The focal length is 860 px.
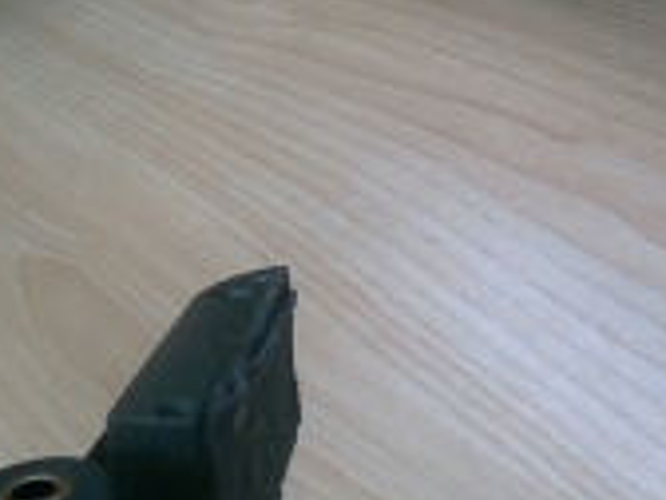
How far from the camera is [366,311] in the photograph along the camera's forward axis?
0.788 ft

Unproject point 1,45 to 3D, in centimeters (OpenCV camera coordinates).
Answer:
(-14.5, -9.0, 40.5)

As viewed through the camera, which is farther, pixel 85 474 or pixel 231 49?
pixel 231 49

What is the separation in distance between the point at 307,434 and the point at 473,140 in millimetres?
100

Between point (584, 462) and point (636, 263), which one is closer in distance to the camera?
point (584, 462)

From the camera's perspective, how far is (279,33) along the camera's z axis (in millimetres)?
326

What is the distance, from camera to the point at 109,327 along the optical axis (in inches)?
11.01

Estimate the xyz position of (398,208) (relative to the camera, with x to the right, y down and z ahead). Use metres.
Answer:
(0.020, -0.012, 0.256)

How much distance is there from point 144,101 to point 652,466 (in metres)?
0.233

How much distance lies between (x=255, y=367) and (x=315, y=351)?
159mm

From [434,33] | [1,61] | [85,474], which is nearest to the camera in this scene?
[85,474]

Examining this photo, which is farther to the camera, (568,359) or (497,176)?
(497,176)

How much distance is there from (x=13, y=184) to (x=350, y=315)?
0.167 m

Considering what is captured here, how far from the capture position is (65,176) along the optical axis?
1.089ft

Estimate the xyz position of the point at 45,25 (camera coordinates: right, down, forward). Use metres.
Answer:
(-0.124, -0.098, 0.399)

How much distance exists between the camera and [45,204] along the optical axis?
1.077 ft

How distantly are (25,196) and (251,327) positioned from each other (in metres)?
0.272

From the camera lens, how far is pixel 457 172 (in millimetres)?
253

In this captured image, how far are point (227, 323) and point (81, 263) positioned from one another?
0.742ft

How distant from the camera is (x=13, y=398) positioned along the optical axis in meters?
0.281

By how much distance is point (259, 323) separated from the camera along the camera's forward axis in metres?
0.089

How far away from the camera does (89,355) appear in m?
0.277

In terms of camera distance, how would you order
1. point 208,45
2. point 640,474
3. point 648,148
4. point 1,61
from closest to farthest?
point 640,474 < point 648,148 < point 208,45 < point 1,61
